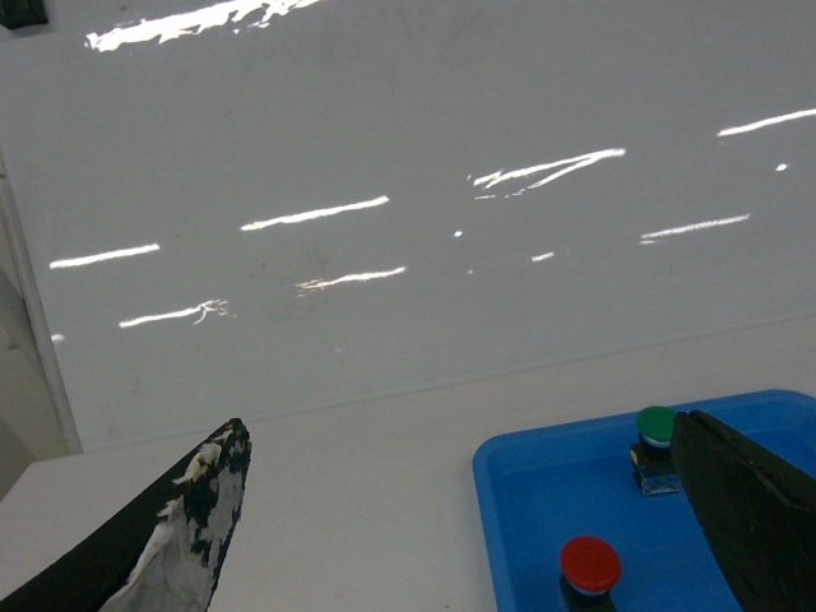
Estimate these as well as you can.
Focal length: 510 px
> Specify the displacement of the fingertips to the red button at column 590, row 564, resolved along the gripper's left-right, up-down and forward-back axes.
Approximately 10.3 cm to the right, 24.0 cm down and 12.6 cm forward.
> What up/down adjustment of the end effector, in its own frame, centers it on the shallow blue tray?
About 31.1 cm down.
> Does the green button at column 655, row 420 lie on the left-hand or right-hand side of the gripper?
That's right.
> What depth would a depth sensor at the camera report for the shallow blue tray?
Looks like 47.7 cm.
> Relative to the hand, does the shallow blue tray fall on the left or right?
right
